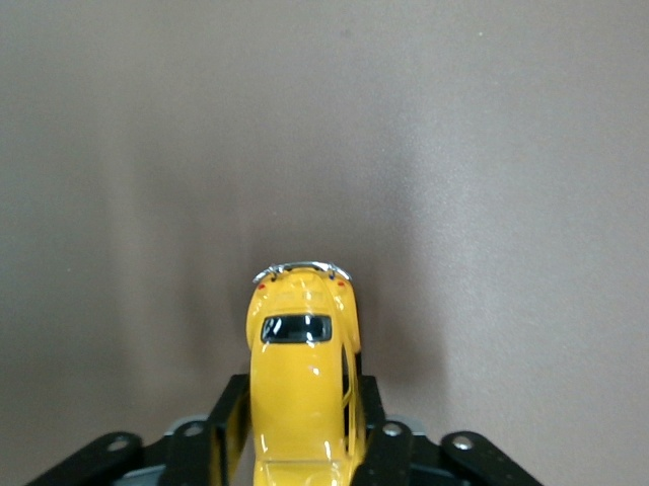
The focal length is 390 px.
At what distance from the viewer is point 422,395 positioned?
0.17 m

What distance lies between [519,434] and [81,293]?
8.07 inches

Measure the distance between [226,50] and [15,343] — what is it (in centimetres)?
17.0

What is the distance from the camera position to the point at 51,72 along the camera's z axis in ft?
0.59

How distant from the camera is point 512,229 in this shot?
0.16 metres

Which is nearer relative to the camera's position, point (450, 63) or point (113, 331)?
point (450, 63)

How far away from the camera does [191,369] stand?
0.18m

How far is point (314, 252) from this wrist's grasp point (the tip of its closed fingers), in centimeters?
6.0

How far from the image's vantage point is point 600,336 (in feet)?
0.52

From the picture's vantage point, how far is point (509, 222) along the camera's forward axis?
0.530ft

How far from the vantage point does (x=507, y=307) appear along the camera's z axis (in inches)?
6.41

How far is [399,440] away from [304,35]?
158 millimetres

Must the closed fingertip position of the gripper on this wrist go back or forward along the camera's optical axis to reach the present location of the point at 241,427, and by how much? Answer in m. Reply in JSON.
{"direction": "back", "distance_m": 0.021}

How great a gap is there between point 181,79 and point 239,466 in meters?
0.18

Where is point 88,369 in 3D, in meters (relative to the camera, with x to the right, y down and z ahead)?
(-0.112, 0.057, 0.183)

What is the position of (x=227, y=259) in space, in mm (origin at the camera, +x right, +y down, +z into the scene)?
(-44, 5, 174)

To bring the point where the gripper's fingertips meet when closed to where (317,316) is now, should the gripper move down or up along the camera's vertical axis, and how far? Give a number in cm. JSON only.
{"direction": "up", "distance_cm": 3.7}

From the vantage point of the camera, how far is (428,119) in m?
0.16

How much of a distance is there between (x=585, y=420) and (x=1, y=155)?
0.28 meters

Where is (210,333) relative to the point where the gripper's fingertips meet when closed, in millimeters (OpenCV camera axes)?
(-42, -23, 12)

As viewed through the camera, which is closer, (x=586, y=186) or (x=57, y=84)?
(x=586, y=186)

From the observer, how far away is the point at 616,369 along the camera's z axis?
159 mm

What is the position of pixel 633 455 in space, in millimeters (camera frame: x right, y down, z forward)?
(125, 85, 160)

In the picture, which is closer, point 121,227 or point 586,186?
point 586,186

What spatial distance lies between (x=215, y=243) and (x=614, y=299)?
169mm
